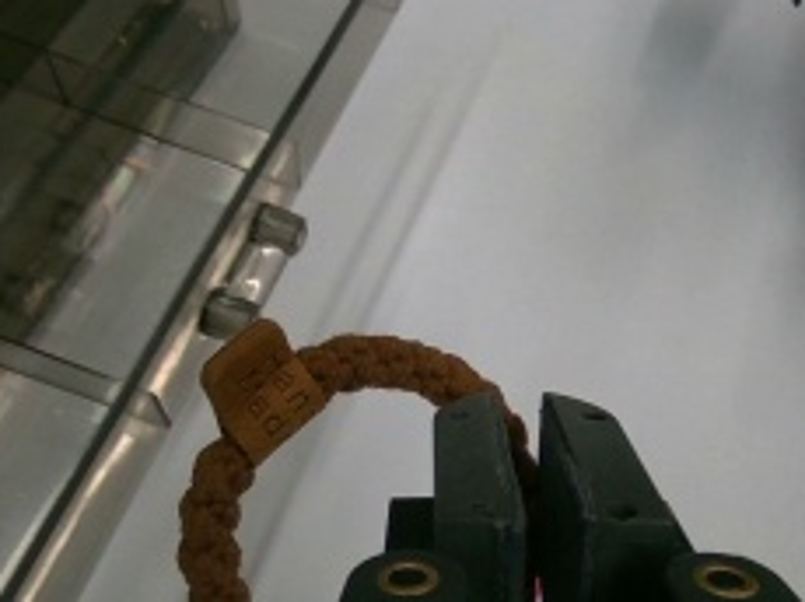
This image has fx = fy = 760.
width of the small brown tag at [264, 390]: 0.5 inches
